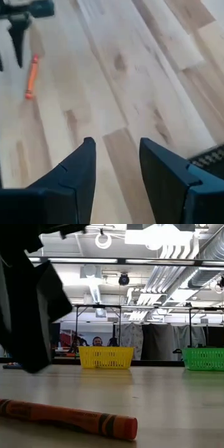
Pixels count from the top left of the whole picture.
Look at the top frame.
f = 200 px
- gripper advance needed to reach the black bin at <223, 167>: 10.2 cm
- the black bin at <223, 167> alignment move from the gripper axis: Right 13.2 cm; down 8.8 cm
